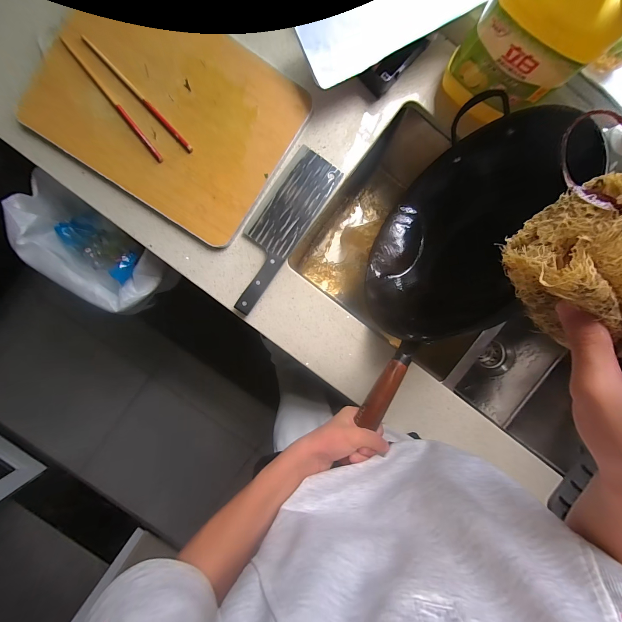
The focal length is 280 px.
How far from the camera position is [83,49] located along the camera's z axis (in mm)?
443

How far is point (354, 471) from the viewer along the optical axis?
1.100 feet

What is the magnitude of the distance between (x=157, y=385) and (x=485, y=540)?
153.3 cm

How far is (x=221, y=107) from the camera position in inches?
17.92

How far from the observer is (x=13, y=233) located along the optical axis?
51.9cm

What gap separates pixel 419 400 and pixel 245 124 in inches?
22.14

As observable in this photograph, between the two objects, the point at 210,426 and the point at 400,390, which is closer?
the point at 400,390

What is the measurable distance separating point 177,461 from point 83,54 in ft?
5.424

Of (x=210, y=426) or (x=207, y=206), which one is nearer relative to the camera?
(x=207, y=206)

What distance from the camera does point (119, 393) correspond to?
1342 millimetres

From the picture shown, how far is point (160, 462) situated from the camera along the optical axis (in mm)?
1440

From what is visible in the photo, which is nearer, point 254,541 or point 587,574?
point 587,574

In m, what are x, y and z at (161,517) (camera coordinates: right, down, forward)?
(-0.753, 1.042, 1.405)

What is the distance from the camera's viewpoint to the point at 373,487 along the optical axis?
0.349 meters

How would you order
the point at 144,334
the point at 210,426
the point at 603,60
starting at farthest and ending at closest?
the point at 210,426
the point at 144,334
the point at 603,60

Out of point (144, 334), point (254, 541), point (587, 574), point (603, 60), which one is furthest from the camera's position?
point (144, 334)

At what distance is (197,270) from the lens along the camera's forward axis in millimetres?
485

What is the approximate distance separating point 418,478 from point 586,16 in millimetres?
529

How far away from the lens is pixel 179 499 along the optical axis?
148.4 centimetres

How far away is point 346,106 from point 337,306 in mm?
339

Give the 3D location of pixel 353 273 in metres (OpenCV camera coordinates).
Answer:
(0.107, -0.096, 0.704)

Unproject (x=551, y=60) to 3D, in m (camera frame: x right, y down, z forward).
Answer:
(0.292, -0.305, 0.340)

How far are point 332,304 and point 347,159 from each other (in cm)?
25.0
